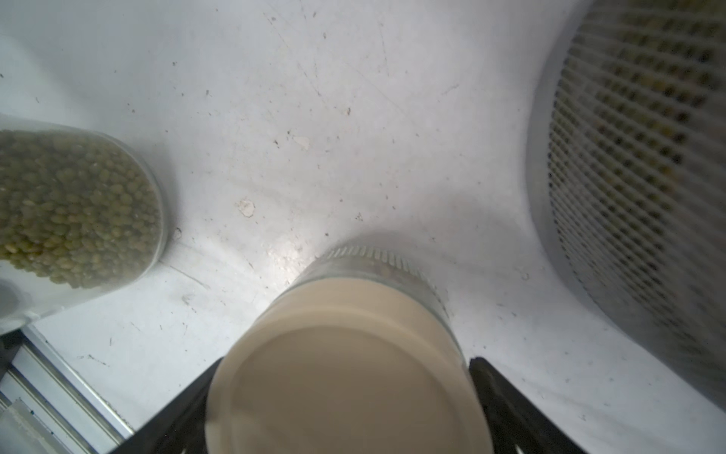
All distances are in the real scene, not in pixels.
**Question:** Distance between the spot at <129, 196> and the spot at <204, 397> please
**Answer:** 10.5 cm.

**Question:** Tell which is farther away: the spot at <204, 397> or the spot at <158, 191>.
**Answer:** The spot at <158, 191>.

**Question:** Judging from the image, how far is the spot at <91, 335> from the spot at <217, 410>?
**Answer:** 17.4 cm.

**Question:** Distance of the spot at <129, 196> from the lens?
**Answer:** 12.6 cm.

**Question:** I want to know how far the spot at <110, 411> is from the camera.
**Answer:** 18.2 cm.

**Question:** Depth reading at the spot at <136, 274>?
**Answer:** 13.7 cm.

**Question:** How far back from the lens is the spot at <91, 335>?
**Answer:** 17.3 cm.

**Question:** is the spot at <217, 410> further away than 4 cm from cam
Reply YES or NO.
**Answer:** YES.

